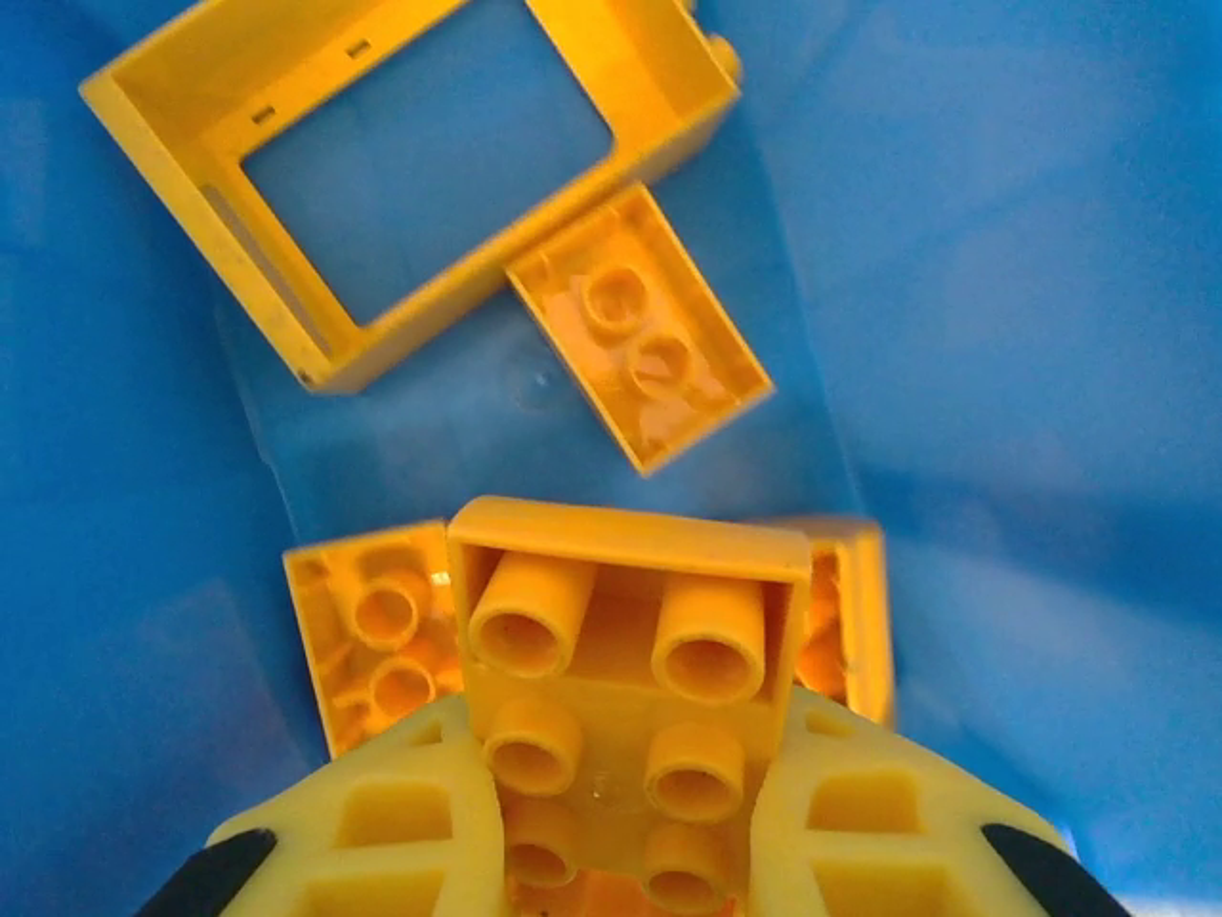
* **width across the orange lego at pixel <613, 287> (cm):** 3.1
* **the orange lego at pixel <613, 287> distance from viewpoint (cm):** 14.7
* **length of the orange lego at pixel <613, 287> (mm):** 48
